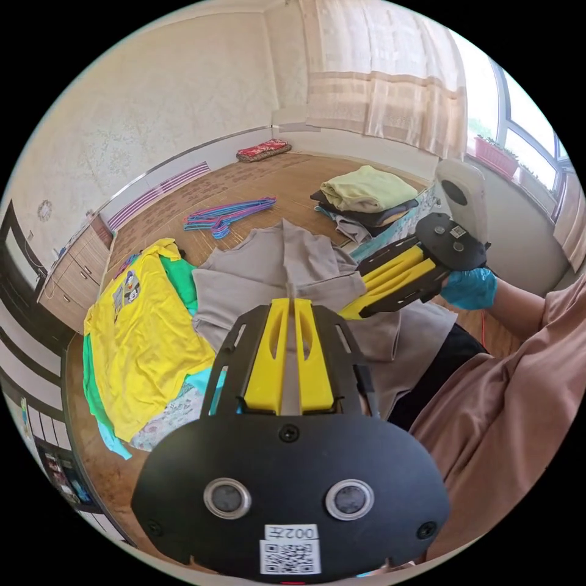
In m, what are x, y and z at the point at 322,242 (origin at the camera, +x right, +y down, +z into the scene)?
(0.089, -0.184, 0.541)

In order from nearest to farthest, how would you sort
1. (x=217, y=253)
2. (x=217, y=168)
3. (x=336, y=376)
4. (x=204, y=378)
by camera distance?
(x=336, y=376) → (x=204, y=378) → (x=217, y=253) → (x=217, y=168)

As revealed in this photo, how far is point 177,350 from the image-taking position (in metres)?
0.369

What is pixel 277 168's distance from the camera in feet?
4.081

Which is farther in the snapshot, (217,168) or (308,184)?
(217,168)

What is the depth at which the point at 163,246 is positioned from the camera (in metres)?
0.559

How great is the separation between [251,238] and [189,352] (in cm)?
45.1

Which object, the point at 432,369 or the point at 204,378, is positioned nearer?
the point at 432,369

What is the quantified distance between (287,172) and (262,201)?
65.6 centimetres

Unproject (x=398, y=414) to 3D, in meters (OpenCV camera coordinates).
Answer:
(0.166, 0.185, 0.210)

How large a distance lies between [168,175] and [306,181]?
5.507 feet

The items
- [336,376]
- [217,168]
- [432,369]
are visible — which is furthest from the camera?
[217,168]

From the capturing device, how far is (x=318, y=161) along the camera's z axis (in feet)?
4.169

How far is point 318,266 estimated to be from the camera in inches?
18.62

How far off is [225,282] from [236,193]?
85.1cm

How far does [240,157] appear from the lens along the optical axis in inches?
63.57

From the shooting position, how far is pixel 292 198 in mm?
832

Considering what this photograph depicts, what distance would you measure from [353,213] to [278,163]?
4.392 feet

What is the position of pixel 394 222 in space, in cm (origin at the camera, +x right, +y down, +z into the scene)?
(41.8, -32.1, 62.0)

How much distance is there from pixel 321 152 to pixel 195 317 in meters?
2.043

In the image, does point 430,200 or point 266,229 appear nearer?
point 266,229

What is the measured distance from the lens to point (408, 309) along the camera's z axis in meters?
0.307

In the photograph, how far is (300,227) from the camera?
0.622m
